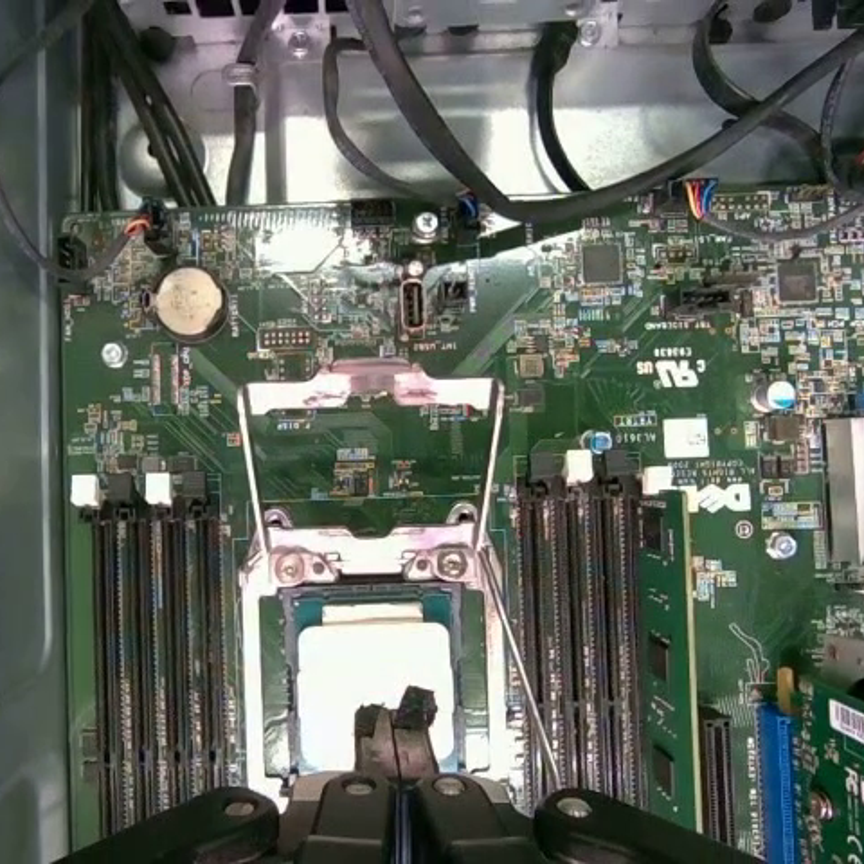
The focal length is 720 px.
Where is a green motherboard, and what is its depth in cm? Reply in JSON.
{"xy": [593, 404], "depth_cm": 21.3}
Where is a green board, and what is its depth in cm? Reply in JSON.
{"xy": [560, 315], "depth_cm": 21.4}
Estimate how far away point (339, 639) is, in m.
0.203
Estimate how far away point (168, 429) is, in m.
0.214
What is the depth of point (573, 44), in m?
0.229
